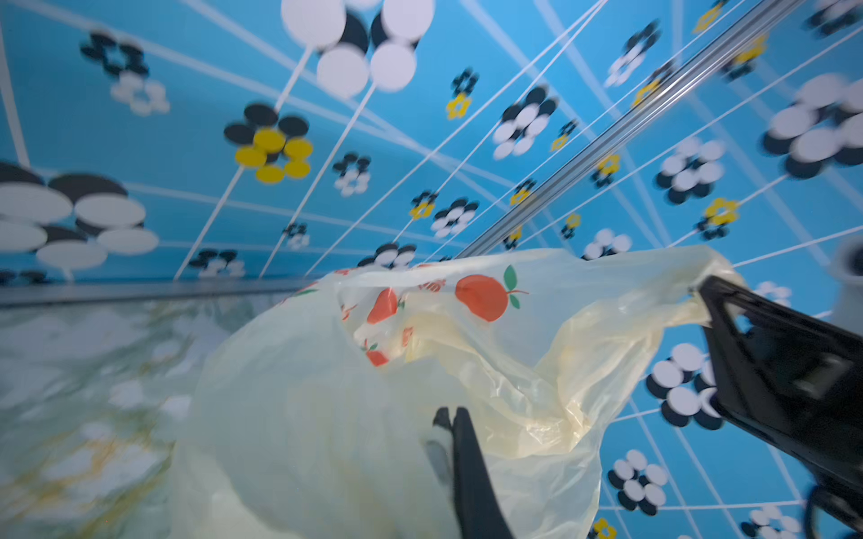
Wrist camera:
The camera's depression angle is 37 degrees.
